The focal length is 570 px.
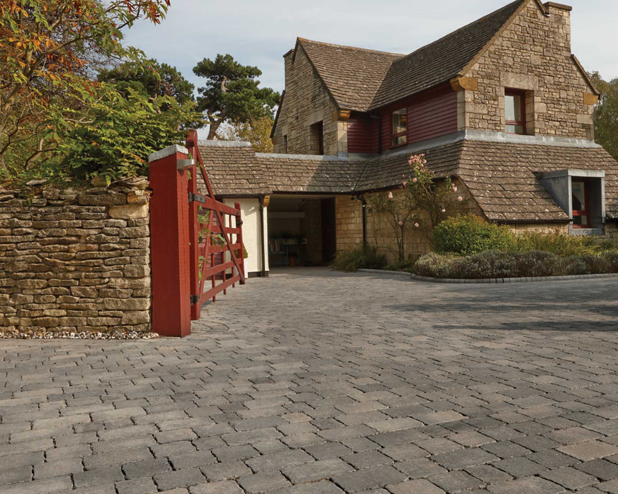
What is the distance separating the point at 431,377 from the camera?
4.84 metres

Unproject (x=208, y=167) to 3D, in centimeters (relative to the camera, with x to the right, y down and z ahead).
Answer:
(-317, -254, 1809)

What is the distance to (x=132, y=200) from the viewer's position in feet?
23.4

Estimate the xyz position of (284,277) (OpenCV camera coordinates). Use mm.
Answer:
(-760, 922, 17457)

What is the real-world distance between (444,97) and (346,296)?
10077mm

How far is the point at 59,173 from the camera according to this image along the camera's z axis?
290 inches

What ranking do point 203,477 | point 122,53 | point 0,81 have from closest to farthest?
point 203,477 → point 122,53 → point 0,81

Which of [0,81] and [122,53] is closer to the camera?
[122,53]

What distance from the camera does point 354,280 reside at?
15.0 meters

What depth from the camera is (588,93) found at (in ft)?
65.9

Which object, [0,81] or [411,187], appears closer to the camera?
[0,81]

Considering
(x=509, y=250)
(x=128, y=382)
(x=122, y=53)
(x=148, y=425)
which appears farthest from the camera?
(x=509, y=250)

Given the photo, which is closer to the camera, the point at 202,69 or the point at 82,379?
the point at 82,379

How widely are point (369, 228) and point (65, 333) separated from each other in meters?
14.1

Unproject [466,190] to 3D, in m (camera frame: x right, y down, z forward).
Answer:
(4.41, -1.59, 15.92)

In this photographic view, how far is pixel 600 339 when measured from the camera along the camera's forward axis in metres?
6.24

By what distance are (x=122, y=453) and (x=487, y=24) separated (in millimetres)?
20147

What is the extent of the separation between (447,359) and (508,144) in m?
14.4

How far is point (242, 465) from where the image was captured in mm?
3083

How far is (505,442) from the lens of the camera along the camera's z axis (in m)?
3.30

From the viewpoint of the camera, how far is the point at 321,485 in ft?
9.22

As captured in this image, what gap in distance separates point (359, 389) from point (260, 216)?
13.7 meters

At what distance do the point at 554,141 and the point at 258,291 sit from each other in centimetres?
1225
